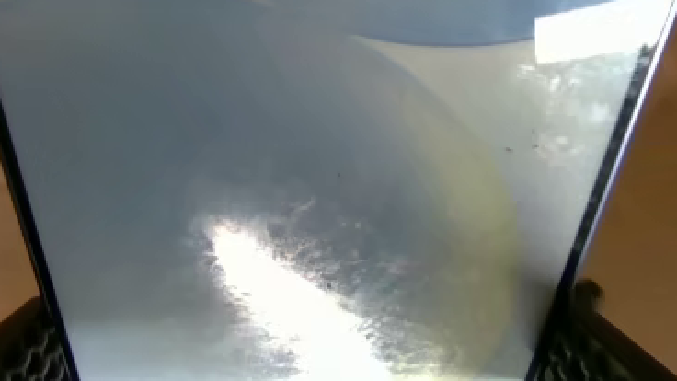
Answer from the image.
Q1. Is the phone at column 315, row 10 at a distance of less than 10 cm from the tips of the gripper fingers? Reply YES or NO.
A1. YES

